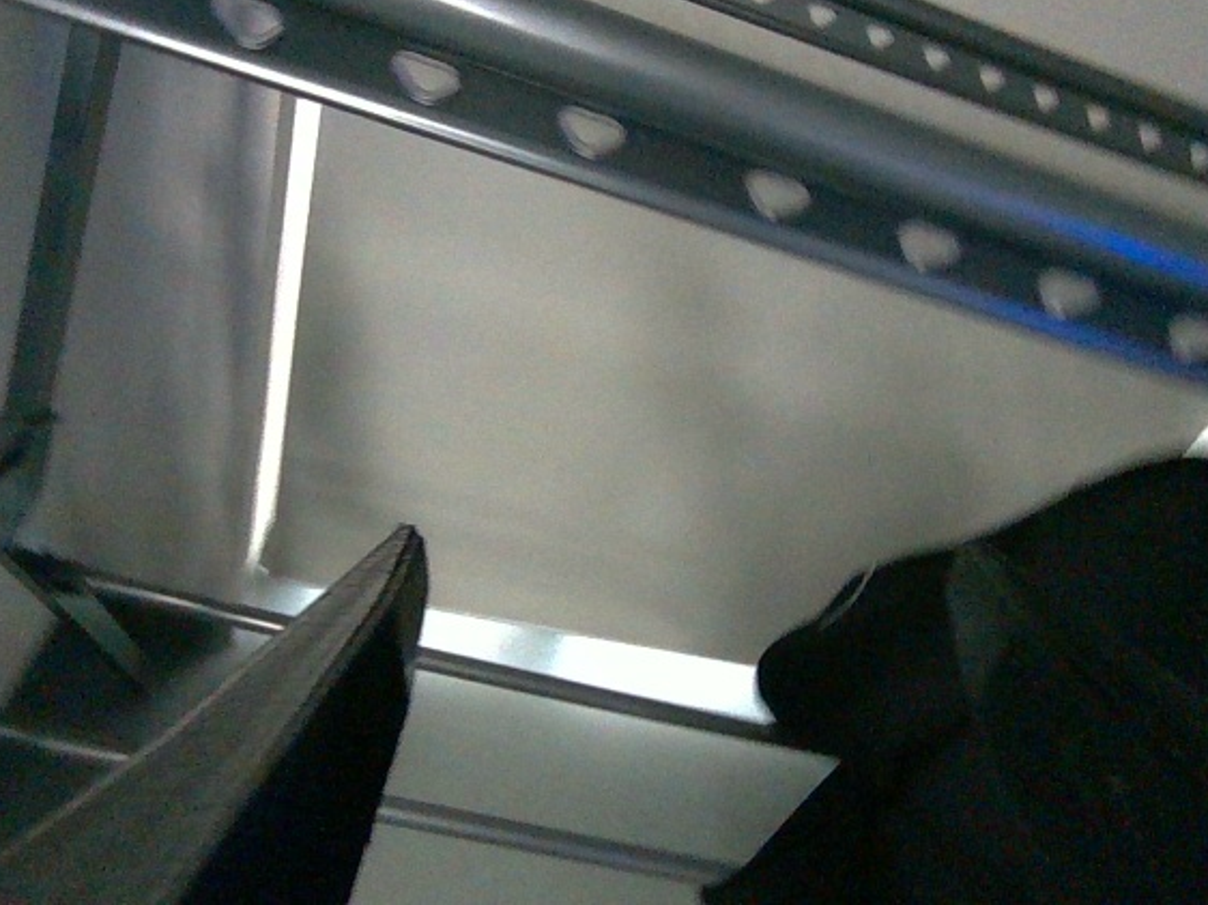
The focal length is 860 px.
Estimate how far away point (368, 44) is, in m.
0.26
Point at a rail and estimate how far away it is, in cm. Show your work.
Position in the image: (605, 136)
Endpoints: (588, 184), (640, 22)
Size in the image = √((640 − 588)² + (184 − 22)²) = 170 px
Actual size ≈ 5.1 cm
Distance from the camera = focal length × actual size ÷ size in the image = 860 × 5.1 ÷ 170 = 25.8 cm
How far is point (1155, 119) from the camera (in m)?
0.79
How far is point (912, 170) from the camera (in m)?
0.27
